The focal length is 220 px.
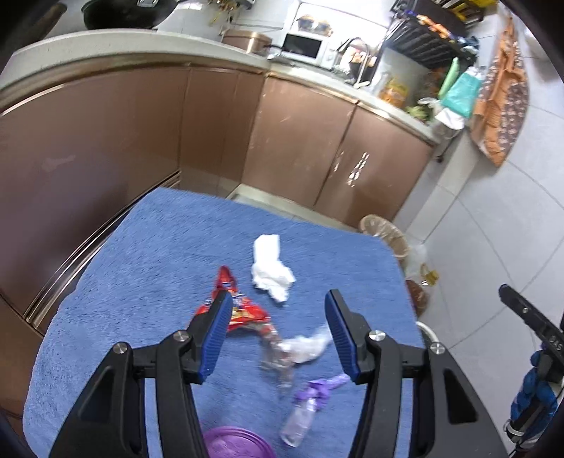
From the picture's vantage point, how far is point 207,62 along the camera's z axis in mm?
415

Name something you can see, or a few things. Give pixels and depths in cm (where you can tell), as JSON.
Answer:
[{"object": "clear crinkled plastic scrap", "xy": [307, 347]}, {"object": "small clear bottle", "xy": [298, 421]}, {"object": "red snack wrapper", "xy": [243, 310], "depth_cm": 23.5}, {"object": "blue towel", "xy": [148, 254], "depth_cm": 29.6}, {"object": "crumpled white tissue", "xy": [270, 271], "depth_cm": 31.5}, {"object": "purple scrap", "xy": [326, 384], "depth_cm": 22.5}]

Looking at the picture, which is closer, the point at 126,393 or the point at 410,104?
the point at 126,393

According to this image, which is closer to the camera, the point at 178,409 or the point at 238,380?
the point at 178,409

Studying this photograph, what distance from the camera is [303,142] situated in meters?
1.014

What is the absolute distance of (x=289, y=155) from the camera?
107.2cm

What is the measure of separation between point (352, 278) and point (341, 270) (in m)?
0.027

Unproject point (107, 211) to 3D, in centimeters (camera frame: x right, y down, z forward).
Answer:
(-35.6, -5.2, 34.2)

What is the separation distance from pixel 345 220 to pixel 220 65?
40.57 inches

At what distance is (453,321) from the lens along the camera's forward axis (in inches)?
22.30

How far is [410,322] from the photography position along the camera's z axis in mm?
336

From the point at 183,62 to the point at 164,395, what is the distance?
0.568m

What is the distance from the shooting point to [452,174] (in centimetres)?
71.5

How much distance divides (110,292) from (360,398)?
374 mm

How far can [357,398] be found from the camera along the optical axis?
8.57 inches

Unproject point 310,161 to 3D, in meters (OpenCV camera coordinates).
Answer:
(0.157, -0.390, 1.069)

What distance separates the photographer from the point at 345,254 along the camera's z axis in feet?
1.406

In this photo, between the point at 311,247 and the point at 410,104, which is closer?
the point at 311,247
